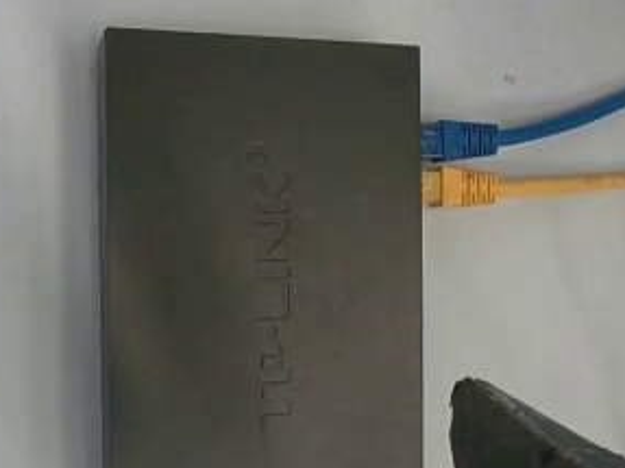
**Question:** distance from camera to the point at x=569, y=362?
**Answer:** The camera is 318 millimetres from the point at x=569, y=362.

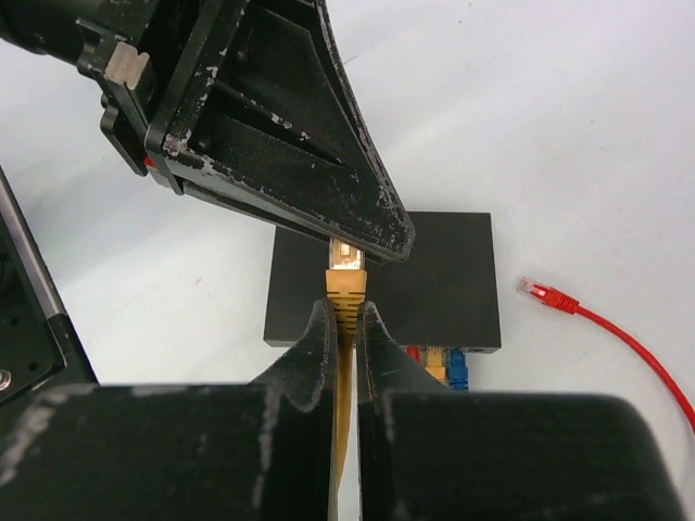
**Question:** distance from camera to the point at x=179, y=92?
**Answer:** The camera is 112 millimetres from the point at x=179, y=92.

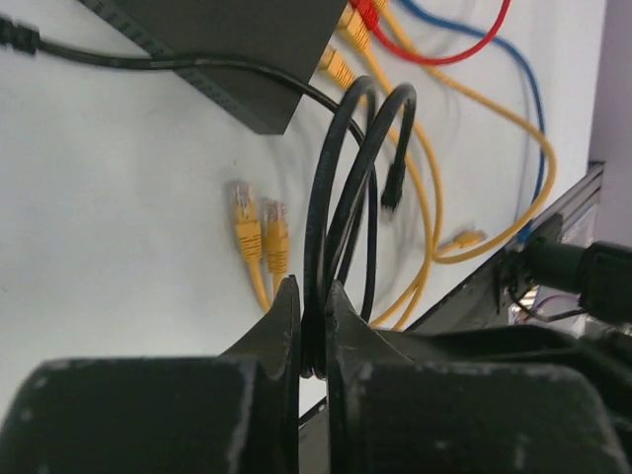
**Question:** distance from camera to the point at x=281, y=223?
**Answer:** The camera is 224 millimetres from the point at x=281, y=223.

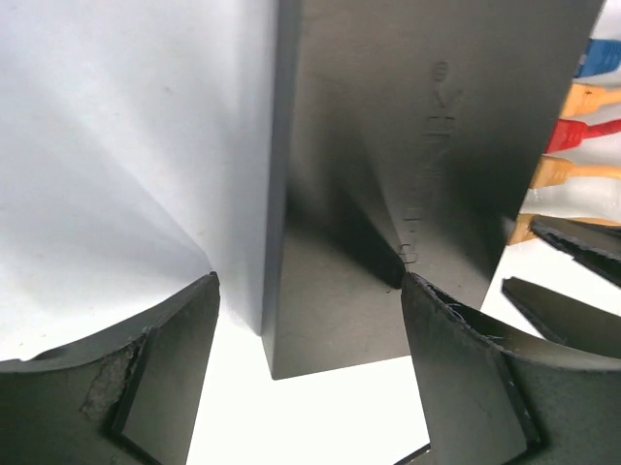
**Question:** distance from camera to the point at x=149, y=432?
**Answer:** The camera is 86 millimetres from the point at x=149, y=432.

